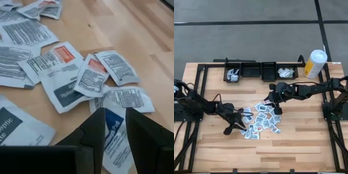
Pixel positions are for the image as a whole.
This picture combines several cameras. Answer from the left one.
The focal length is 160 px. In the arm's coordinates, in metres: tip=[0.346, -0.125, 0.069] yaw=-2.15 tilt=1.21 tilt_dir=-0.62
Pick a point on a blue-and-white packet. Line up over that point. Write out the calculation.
Blue-and-white packet: pixel (110, 135)
Spot straight below the gripper: (112, 133)
Offset right in the picture ≈ -0.001 m
Offset up in the picture ≈ -0.002 m
Picture right, in the arm's axes = (cos(yaw), sin(yaw)) = (cos(-2.15), sin(-2.15)) = (-0.547, -0.837)
Picture up, in the arm's axes = (-sin(yaw), cos(yaw)) = (0.837, -0.547)
Move = offset right · picture right + offset up · picture up = -0.001 · (-0.547, -0.837) + (-0.002) · (0.837, -0.547) = (-0.001, 0.002) m
New position = tip + move = (0.346, -0.125) + (-0.001, 0.002) = (0.345, -0.123) m
Distance to move = √((-0.001)² + 0.002²) = 0.002 m
Lined up to begin with (within 0.02 m)? 0.002 < 0.02, so yes
